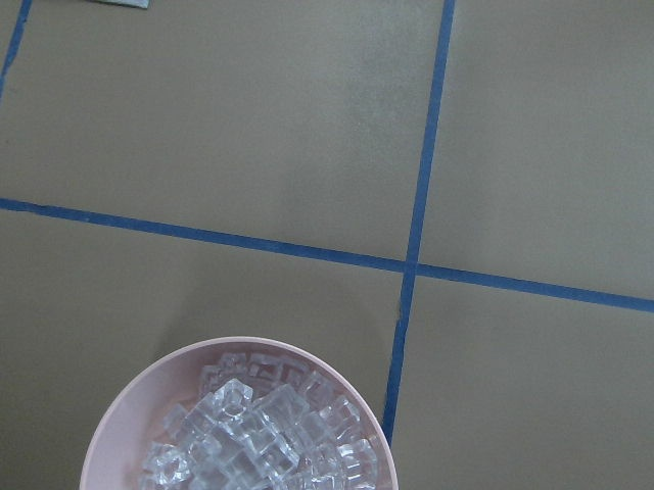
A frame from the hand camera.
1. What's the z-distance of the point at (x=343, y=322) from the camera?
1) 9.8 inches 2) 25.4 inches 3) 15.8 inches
3)
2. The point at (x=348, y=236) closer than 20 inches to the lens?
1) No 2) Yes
2)
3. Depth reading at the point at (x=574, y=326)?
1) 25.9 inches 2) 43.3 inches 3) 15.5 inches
3)
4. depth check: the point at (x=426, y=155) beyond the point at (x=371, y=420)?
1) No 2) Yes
2)
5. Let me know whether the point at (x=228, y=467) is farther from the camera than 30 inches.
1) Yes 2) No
2)
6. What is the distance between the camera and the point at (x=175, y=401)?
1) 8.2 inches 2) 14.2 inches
2)
